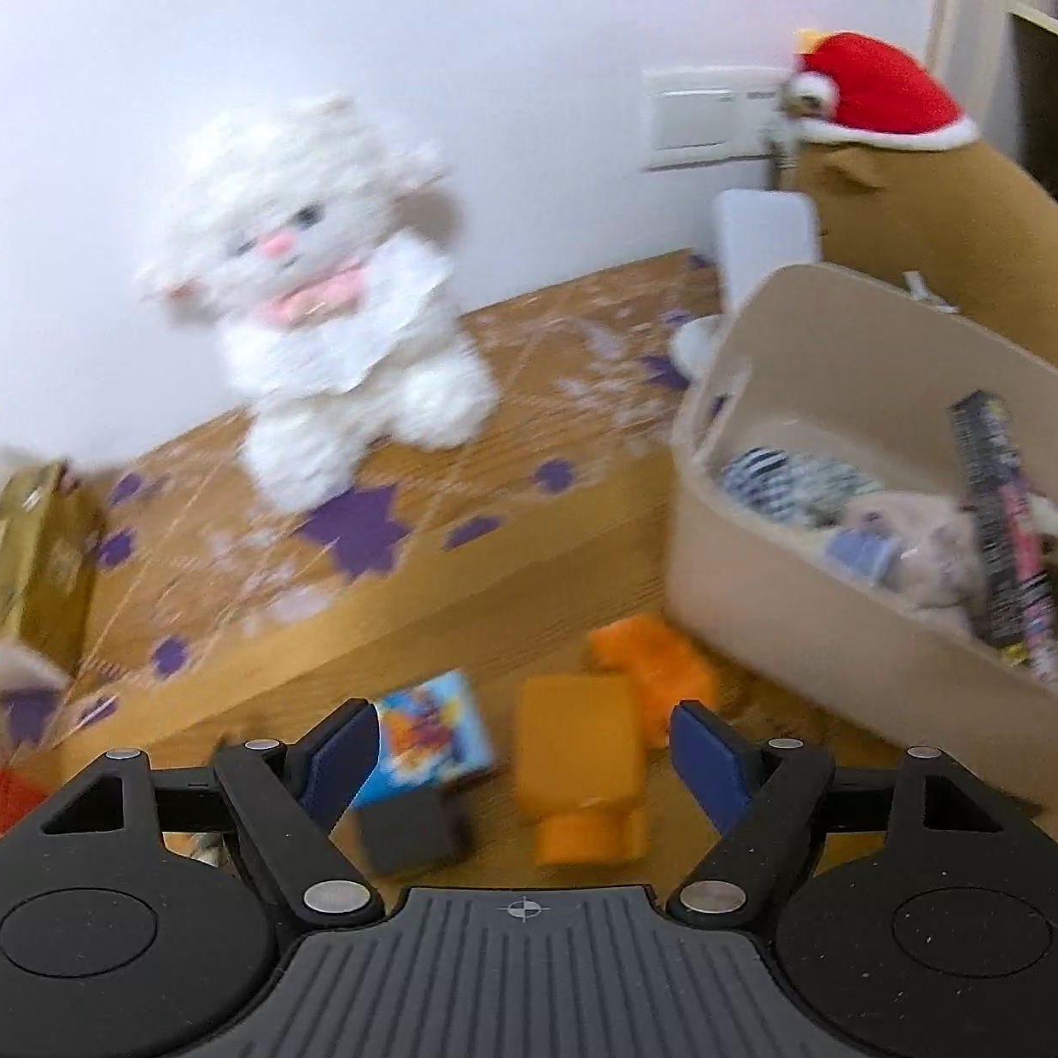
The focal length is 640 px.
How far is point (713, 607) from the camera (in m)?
0.265
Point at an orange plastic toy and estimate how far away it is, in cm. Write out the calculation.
Location: (581, 761)
Edges: (514, 772), (645, 767)
Apparent size = √((645 - 514)² + (772 - 767)²) = 131 px
Actual size ≈ 5.1 cm
Distance from the camera = focal length · actual size / apparent size = 640 · 5.1 / 131 = 24.9 cm
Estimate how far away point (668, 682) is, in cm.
27.4
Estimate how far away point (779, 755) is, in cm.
9.5
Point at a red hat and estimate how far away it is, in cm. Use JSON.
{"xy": [871, 94], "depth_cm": 33.4}
